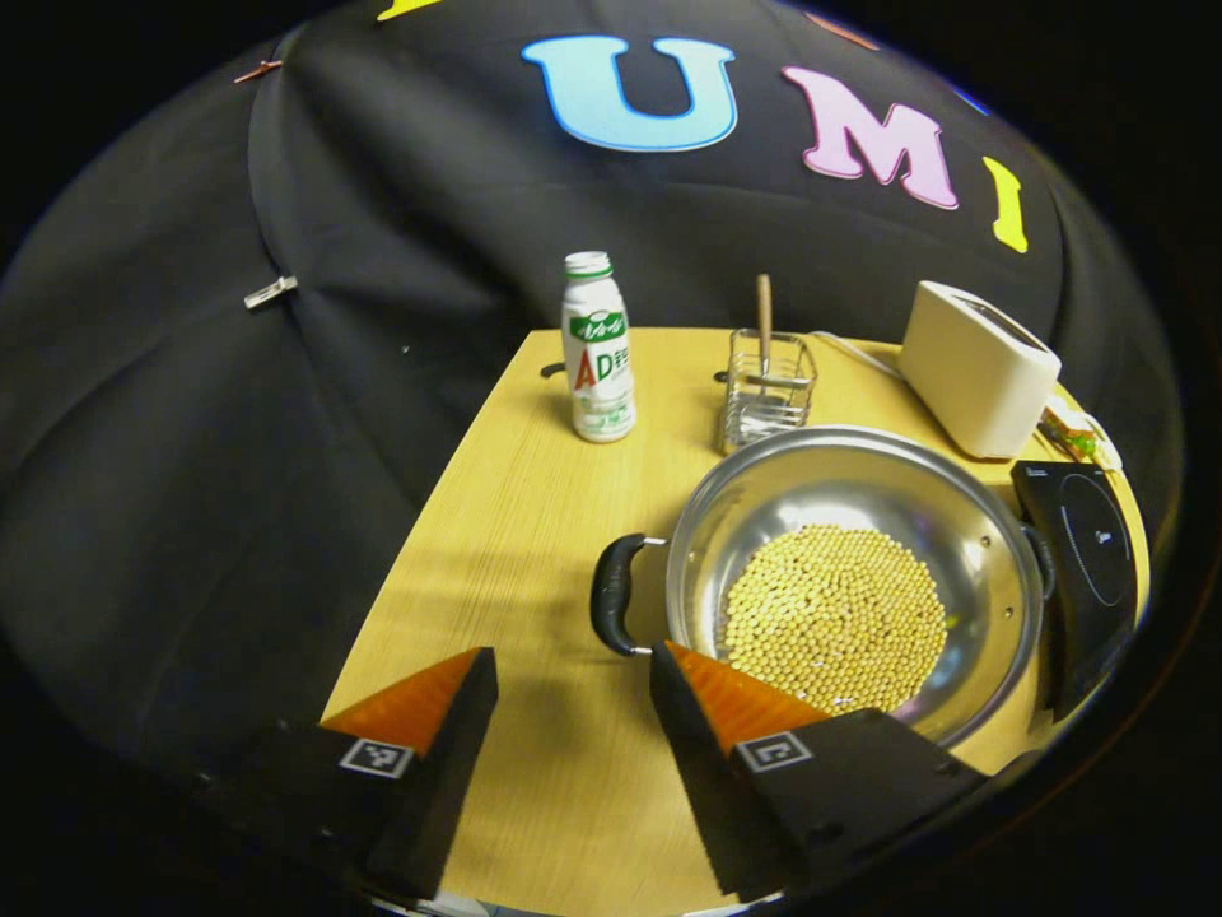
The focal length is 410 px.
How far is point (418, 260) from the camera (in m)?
0.565
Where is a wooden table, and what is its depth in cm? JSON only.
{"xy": [528, 510], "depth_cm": 33.6}
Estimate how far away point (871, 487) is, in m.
0.274
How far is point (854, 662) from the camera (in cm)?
19.5
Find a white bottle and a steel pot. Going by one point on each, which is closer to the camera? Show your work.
White bottle: at (597, 347), depth ≈ 32.4 cm
Steel pot: at (854, 497), depth ≈ 28.3 cm
Comparison: 28.3 < 32.4
Answer: steel pot
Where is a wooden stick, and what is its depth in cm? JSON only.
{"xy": [765, 320], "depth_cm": 34.2}
